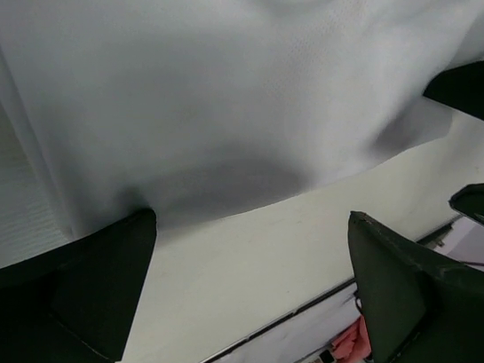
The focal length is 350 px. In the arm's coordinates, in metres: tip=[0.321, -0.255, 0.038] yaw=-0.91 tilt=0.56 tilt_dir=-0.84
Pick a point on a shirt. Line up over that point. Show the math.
Shirt: pixel (250, 79)
Spot straight below the gripper: (222, 181)
Offset right in the picture: about 0.016 m
Offset up in the picture: about 0.051 m
Picture right, in the arm's axes = (cos(yaw), sin(yaw)) = (cos(-0.91), sin(-0.91)) = (0.614, -0.790)
Picture up, in the arm's axes = (-sin(yaw), cos(yaw)) = (0.790, 0.614)
Move = offset right * picture right + offset up * picture up = 0.016 * (0.614, -0.790) + 0.051 * (0.790, 0.614) = (0.050, 0.019) m
Target = tip + move = (0.321, -0.255) + (0.050, 0.019) = (0.371, -0.236) m
Distance to move = sqrt(0.050^2 + 0.019^2) = 0.053 m
Already lined up (within 0.02 m)? 0.053 >= 0.02, so no
